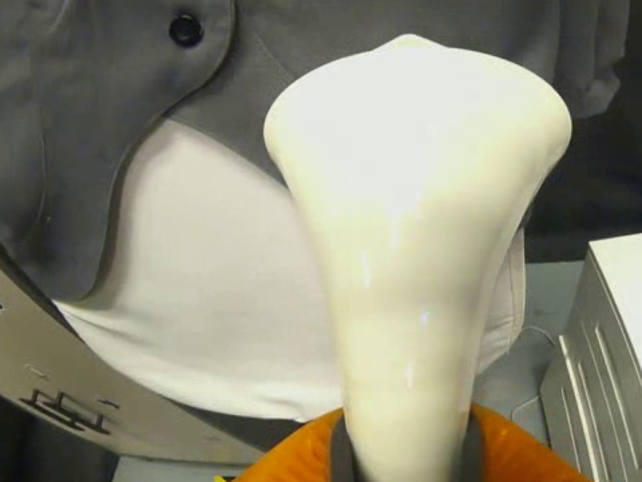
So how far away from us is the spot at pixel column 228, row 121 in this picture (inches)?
7.5 inches
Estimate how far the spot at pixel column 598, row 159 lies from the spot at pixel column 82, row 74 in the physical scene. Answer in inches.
46.4 inches
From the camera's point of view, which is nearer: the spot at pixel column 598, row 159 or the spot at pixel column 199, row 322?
The spot at pixel column 199, row 322
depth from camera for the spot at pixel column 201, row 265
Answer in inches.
10.0 inches
